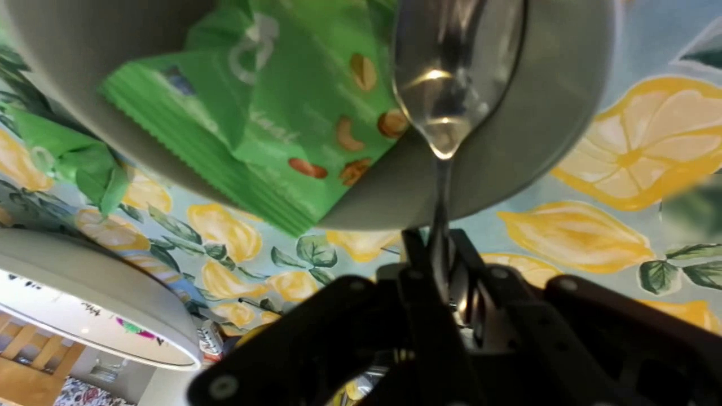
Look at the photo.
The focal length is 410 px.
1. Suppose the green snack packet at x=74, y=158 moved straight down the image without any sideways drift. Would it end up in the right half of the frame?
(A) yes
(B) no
(B) no
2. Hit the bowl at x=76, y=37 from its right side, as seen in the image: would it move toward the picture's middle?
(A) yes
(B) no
(B) no
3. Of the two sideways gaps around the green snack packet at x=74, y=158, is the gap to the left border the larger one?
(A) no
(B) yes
(A) no
